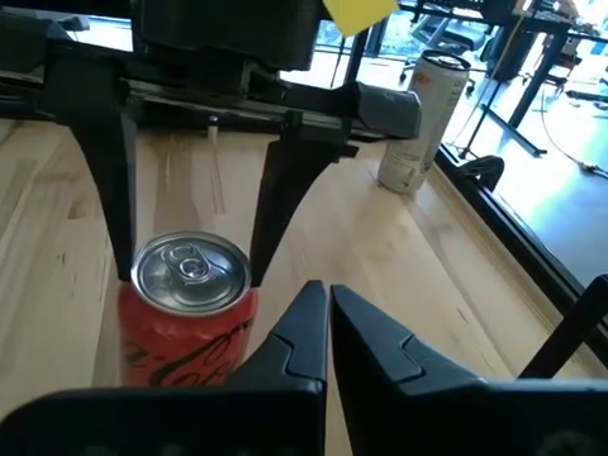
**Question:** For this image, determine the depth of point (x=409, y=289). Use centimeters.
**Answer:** 38.6

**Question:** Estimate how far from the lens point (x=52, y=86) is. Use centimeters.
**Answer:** 14.2

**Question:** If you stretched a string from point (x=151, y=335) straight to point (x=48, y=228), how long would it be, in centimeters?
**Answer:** 24.7

